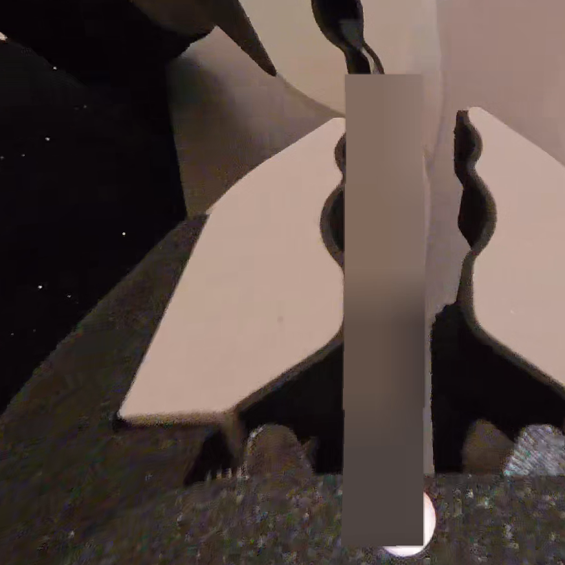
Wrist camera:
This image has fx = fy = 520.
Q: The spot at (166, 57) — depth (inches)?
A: 15.3
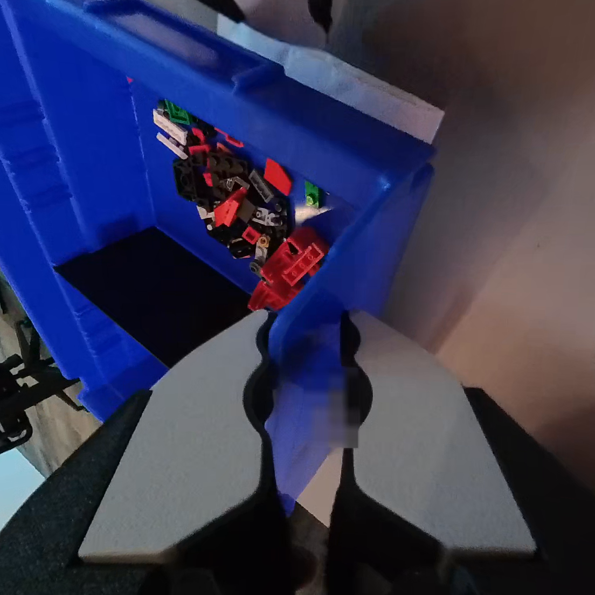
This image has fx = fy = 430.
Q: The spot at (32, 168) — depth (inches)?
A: 9.9
